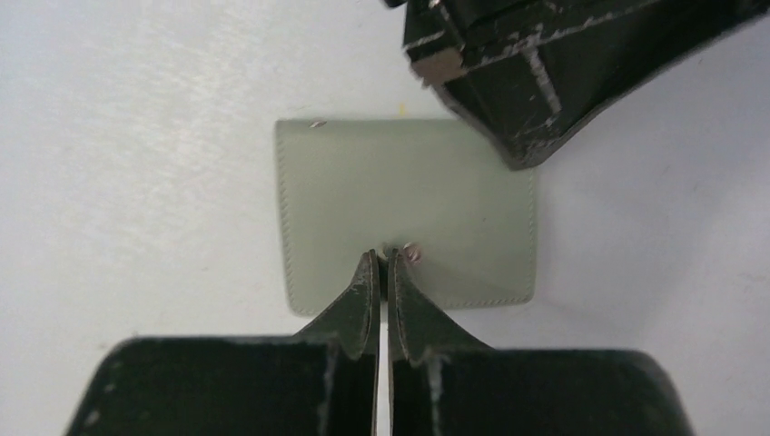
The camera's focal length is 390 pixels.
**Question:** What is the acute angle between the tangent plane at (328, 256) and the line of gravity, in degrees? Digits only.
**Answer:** 87

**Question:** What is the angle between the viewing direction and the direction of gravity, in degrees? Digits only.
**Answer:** 12

